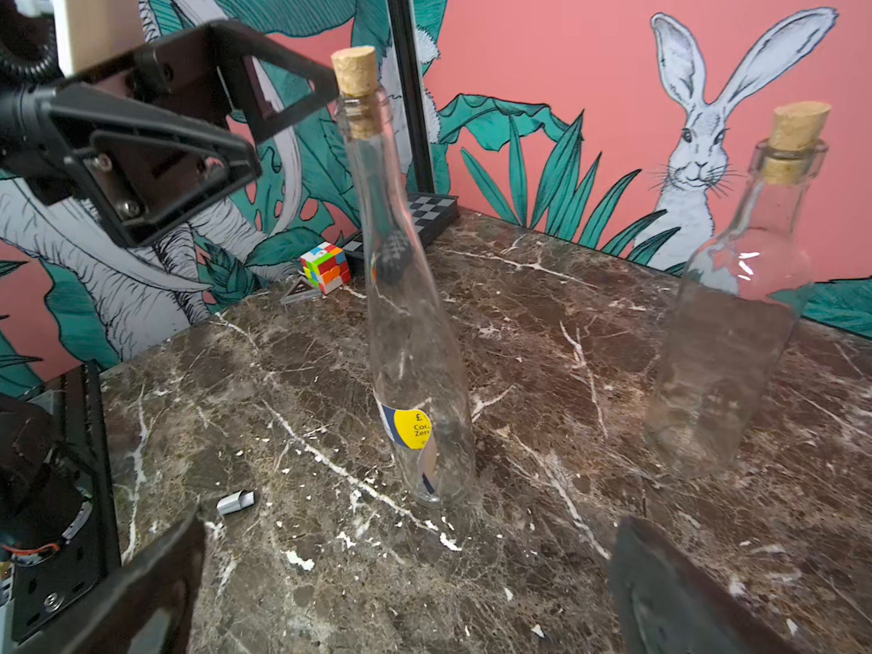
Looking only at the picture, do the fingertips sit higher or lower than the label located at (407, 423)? Lower
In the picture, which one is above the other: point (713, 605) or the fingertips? The fingertips
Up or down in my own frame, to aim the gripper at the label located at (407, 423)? down
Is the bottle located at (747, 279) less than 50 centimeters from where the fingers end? Yes
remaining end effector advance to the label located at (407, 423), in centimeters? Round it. 15
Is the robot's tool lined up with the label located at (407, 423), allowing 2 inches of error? No
